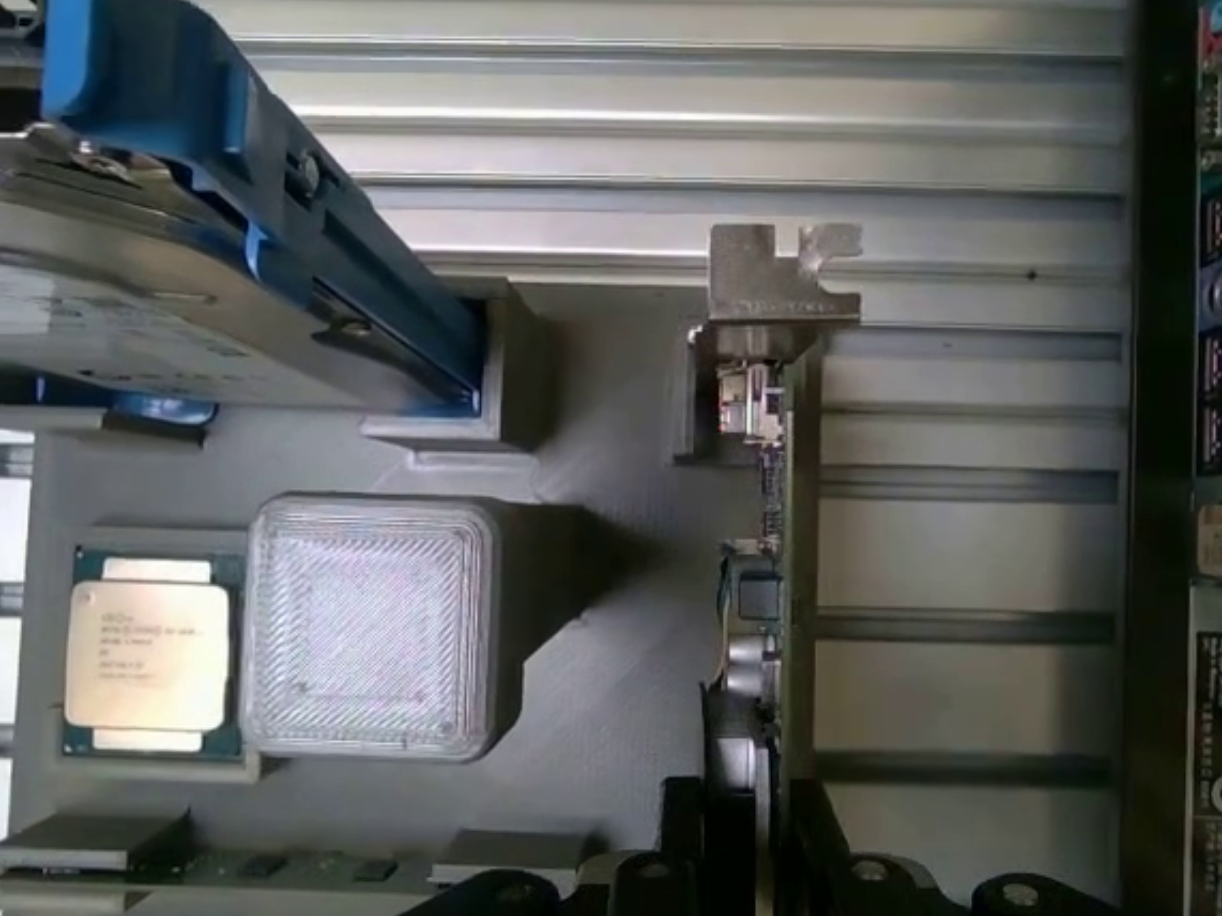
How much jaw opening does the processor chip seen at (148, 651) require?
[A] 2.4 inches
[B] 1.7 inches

B

